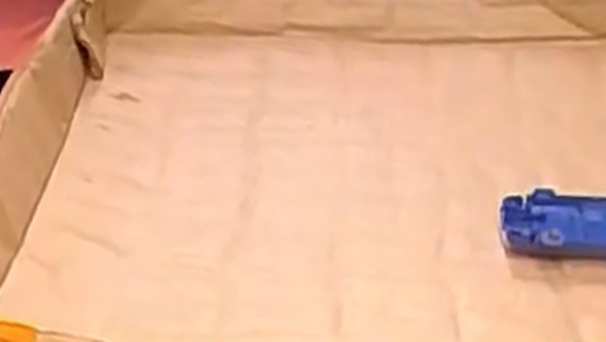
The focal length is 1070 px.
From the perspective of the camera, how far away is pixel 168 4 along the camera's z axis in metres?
0.698

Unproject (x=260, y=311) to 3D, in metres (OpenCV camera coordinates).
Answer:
(-0.020, 0.066, 0.506)

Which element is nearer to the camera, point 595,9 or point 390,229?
point 390,229

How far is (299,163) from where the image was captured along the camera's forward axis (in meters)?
0.608

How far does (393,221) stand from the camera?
56.3 cm

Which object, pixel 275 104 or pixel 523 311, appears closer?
pixel 523 311

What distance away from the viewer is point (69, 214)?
1.866 ft

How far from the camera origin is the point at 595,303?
49.6 cm

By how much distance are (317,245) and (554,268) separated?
0.391 ft

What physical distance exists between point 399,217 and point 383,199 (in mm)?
17

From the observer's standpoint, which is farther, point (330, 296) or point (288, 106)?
point (288, 106)

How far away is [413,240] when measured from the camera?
1.807ft

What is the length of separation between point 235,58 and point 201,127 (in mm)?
73

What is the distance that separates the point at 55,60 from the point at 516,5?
0.294 meters

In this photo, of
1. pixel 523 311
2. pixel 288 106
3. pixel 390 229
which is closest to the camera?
pixel 523 311

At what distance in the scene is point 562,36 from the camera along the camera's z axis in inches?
27.41

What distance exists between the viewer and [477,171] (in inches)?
23.18

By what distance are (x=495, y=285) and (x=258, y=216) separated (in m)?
0.132

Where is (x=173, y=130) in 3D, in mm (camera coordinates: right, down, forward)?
(-75, -23, 631)

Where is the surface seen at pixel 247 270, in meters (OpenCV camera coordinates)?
(-0.027, 0.049, 0.530)

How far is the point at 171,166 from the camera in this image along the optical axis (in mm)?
607

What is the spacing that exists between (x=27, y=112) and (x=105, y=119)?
6.0 centimetres

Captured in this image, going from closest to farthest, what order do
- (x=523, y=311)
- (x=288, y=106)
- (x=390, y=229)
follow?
(x=523, y=311) → (x=390, y=229) → (x=288, y=106)
